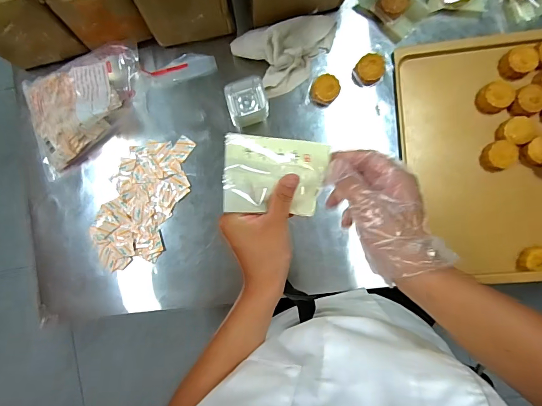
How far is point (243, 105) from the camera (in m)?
0.607
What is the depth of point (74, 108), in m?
0.629
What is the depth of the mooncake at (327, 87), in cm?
65.1
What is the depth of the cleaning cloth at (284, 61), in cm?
63.7
